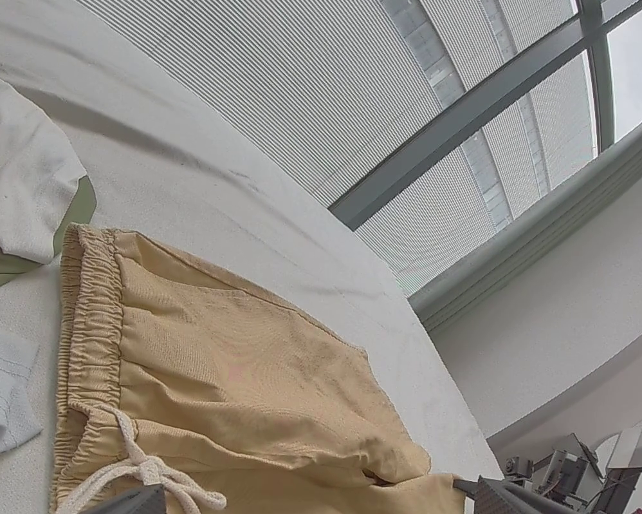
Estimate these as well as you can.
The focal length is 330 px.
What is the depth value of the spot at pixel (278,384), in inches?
12.4in
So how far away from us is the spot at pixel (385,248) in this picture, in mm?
1672mm
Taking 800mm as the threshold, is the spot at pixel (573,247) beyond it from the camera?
Yep
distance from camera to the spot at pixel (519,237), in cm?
173.0cm
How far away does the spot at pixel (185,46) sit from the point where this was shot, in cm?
94.8cm
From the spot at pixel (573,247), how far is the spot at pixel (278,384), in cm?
223.1cm
